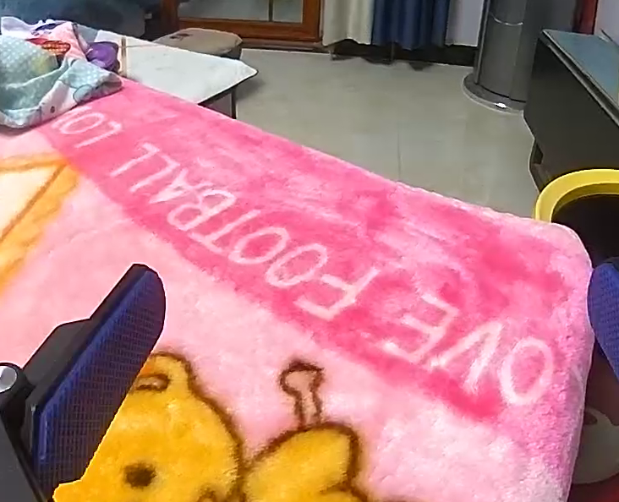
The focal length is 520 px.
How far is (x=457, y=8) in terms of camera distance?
6.545ft

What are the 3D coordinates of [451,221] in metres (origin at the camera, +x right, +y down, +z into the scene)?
(0.097, -0.019, 0.349)

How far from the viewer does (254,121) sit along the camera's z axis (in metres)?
1.682

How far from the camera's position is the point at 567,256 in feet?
1.042

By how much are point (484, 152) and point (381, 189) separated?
1310mm

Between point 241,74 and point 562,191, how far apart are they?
0.658 meters

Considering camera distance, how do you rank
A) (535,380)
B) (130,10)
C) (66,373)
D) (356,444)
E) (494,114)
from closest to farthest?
(66,373) → (356,444) → (535,380) → (494,114) → (130,10)

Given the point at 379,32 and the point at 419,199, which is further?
the point at 379,32

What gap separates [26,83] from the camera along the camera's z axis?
17.58 inches

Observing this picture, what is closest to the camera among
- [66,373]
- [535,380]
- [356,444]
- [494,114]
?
[66,373]

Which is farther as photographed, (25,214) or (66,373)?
(25,214)

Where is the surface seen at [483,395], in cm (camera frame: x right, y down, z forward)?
(8.1, 7.3, 23.7)

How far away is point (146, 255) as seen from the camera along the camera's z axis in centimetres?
31.4

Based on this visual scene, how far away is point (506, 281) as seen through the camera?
30.0cm

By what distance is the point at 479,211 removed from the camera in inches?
14.11

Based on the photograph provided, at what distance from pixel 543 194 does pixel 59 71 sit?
0.494 metres

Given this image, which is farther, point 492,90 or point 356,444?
point 492,90

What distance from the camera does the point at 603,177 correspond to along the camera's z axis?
1.566ft

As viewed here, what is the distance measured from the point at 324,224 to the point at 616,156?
0.755m

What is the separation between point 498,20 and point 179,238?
176.9cm

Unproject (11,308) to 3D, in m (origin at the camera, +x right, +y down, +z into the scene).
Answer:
(-0.172, 0.042, 0.268)

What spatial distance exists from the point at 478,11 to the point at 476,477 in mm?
2208

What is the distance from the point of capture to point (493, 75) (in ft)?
5.917
